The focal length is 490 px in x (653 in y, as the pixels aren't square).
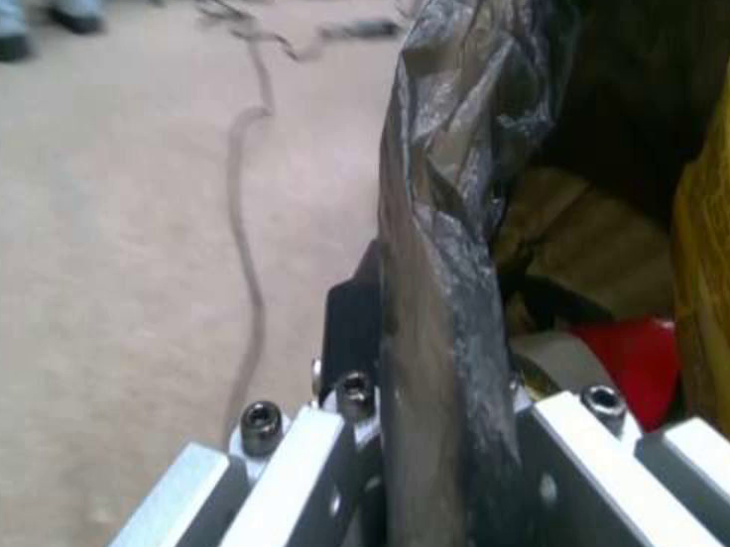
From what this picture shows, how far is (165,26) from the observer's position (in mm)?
1398

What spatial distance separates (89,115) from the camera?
100.6 centimetres

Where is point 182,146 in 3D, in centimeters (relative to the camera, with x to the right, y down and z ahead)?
(-36.1, -19.0, 95.3)

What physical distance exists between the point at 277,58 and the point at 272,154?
0.42 meters

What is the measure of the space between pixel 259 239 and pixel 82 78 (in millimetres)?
673

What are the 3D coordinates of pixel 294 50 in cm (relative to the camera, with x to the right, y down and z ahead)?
(-19.9, -47.3, 135.2)

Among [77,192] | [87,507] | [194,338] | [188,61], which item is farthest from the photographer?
[188,61]

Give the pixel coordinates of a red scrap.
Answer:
(638, 357)

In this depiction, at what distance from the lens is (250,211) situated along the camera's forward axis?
829mm

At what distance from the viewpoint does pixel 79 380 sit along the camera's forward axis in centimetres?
57.0

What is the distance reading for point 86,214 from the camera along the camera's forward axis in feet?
2.56

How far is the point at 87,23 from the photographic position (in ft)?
4.26

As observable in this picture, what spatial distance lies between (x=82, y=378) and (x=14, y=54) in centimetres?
93.0

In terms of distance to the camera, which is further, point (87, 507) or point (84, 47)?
point (84, 47)

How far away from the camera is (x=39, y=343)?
0.60 meters

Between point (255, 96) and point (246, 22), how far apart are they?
43.9 cm

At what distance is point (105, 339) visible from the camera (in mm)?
615

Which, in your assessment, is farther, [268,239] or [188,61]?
[188,61]
